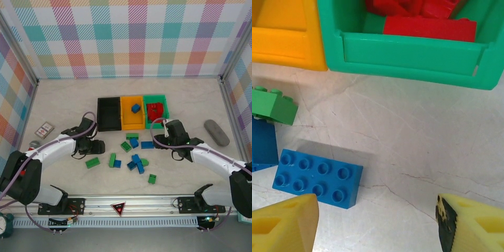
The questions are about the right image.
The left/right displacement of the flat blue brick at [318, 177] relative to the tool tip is 4.3 centimetres to the left.
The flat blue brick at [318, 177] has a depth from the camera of 15.4 centimetres.
